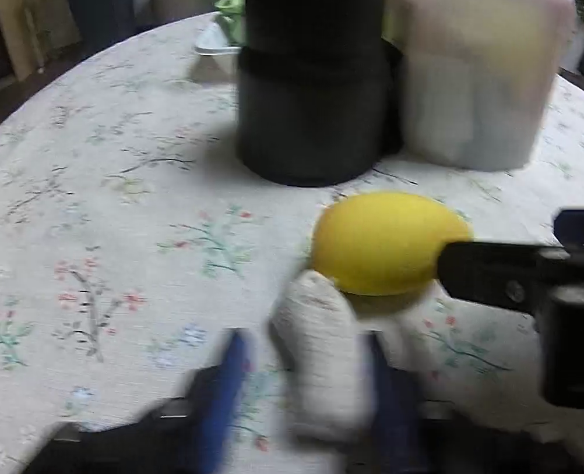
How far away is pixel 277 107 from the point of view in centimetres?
15.7

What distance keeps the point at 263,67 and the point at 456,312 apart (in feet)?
0.438

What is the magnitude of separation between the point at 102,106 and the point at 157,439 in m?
0.275

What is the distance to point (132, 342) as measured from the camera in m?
0.125

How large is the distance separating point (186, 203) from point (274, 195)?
45 mm

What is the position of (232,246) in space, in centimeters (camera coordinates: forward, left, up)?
(15.7, 2.6, -0.4)

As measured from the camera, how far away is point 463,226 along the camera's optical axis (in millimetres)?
122

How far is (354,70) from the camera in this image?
0.145m

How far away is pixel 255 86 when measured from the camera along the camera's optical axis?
15.5 cm

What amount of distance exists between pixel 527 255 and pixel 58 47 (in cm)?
257.3

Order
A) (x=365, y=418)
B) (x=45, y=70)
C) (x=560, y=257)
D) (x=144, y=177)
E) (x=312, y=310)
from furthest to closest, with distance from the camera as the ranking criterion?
(x=45, y=70) > (x=144, y=177) > (x=312, y=310) > (x=365, y=418) > (x=560, y=257)

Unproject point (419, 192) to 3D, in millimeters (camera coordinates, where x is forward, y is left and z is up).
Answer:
(180, -67, 24)

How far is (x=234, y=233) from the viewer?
0.162 m

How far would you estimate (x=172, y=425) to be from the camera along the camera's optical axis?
6.8cm

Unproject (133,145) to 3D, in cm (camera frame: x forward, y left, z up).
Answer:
(21.1, 10.2, 5.9)

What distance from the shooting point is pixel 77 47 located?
178.3cm

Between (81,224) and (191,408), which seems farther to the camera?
(81,224)

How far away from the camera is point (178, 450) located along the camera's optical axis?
6.0cm

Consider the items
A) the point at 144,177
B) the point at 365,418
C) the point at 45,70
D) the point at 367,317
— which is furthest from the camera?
the point at 45,70

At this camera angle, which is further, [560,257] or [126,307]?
[126,307]

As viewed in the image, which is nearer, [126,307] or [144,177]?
[126,307]

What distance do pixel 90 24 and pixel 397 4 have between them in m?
1.947

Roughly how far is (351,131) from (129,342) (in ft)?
0.445
